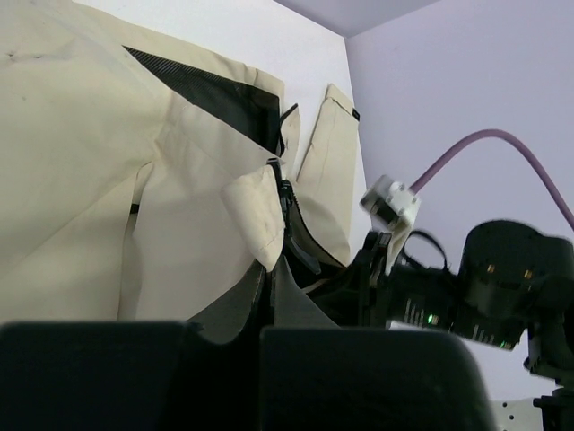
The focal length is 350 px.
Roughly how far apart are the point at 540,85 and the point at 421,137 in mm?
221

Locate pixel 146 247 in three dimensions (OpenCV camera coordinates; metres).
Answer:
(-0.140, 0.030, 0.354)

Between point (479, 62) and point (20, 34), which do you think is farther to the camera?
point (479, 62)

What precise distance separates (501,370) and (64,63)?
963mm

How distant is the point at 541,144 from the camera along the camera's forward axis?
0.648 metres

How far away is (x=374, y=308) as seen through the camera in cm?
30.9

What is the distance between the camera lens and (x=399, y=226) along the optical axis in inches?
11.83

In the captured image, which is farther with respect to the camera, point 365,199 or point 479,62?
point 479,62

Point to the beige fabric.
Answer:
(90, 162)

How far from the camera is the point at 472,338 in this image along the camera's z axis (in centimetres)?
29.0

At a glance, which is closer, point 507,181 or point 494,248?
point 494,248

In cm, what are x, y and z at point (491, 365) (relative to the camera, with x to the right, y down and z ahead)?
(47.0, 33.9, 79.5)

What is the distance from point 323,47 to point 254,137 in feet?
1.103

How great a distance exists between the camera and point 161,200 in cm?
37.1

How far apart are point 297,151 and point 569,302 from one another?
0.429 m

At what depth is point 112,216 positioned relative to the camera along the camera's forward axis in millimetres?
348

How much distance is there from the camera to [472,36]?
0.668 meters

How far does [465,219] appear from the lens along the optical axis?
2.461ft
